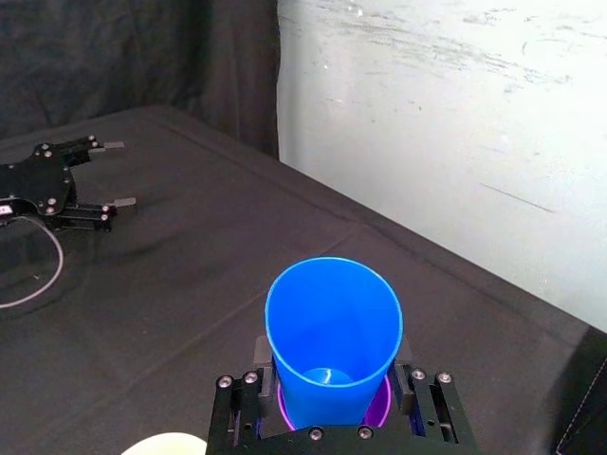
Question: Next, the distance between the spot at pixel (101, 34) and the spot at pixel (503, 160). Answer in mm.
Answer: 724 mm

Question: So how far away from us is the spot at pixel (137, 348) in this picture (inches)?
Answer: 12.8 in

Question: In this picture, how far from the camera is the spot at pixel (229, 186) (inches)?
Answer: 21.2 in

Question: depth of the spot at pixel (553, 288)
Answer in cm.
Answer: 62.4 cm

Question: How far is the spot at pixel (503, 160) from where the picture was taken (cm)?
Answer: 59.8 cm

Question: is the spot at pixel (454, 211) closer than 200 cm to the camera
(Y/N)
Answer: Y

